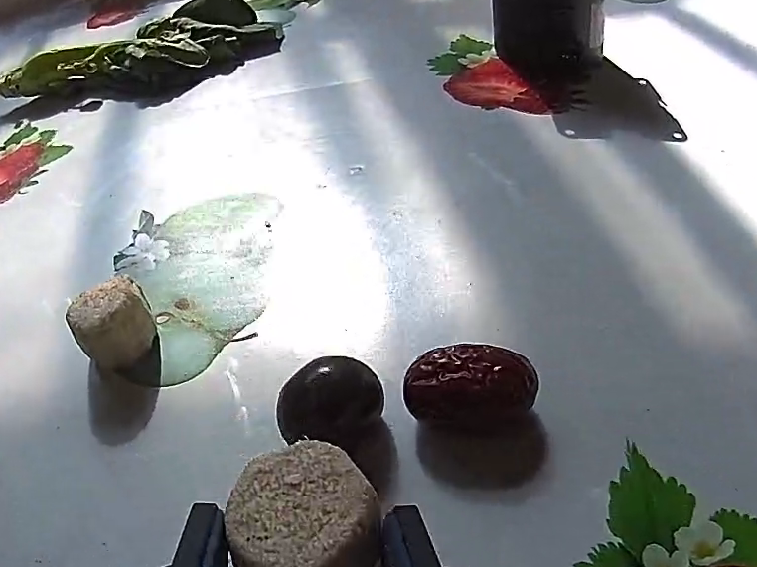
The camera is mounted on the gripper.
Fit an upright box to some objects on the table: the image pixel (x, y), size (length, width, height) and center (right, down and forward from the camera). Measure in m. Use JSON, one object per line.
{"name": "dried red date", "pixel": [465, 385], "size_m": [0.031, 0.018, 0.018], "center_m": [0.023, 0.027, 0.146]}

